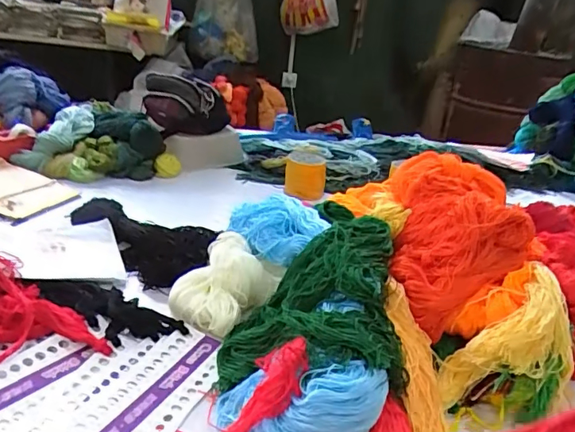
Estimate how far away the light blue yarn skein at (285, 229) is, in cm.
69.3
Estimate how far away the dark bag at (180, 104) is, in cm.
113.3
